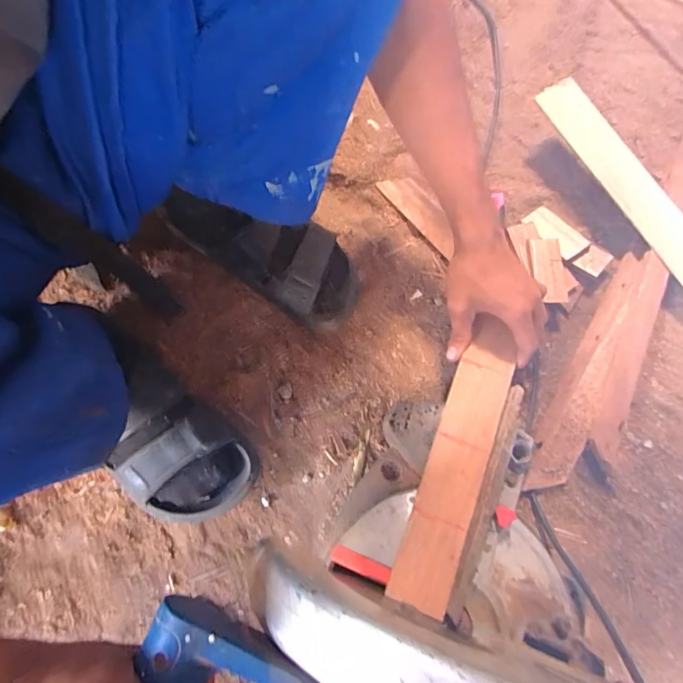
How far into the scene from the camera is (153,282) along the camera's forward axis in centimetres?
44.4

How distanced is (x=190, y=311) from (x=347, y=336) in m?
0.18

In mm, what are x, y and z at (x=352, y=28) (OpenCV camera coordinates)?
(6, -163, 231)

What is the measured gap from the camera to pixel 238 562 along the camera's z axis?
45.1 centimetres

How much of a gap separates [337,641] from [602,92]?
29.47 inches

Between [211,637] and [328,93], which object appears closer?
[211,637]

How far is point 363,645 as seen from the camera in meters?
0.23

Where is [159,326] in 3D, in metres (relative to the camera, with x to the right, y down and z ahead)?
(-0.203, -0.017, 0.495)

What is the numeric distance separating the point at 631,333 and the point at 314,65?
446 millimetres

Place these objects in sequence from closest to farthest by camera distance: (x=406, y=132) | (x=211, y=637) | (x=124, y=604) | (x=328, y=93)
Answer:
(x=211, y=637), (x=328, y=93), (x=406, y=132), (x=124, y=604)

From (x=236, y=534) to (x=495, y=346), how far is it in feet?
1.08

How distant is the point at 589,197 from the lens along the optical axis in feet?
1.98

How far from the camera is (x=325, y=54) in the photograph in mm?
243

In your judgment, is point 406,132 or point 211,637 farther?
point 406,132

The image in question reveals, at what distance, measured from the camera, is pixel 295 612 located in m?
0.25

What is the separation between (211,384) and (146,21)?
0.34 metres

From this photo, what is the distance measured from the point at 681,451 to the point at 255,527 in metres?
0.47

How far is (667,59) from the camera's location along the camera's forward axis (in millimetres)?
639

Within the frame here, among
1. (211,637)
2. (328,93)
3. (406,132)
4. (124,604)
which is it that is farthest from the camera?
(124,604)

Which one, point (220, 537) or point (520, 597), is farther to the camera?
point (220, 537)

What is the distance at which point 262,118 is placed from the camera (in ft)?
0.96

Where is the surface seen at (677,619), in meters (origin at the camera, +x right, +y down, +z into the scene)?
(0.334, 0.277, 0.443)

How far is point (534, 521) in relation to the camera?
1.524ft
